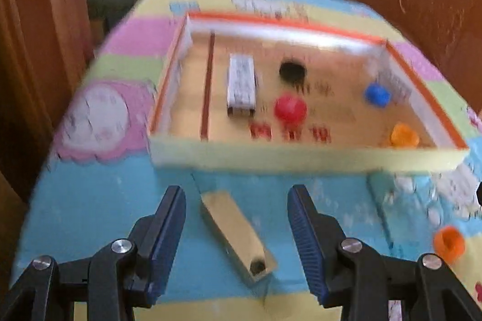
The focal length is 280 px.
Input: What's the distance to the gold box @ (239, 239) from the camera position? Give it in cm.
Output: About 14.8 centimetres
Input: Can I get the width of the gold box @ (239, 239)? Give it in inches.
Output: About 0.8 inches
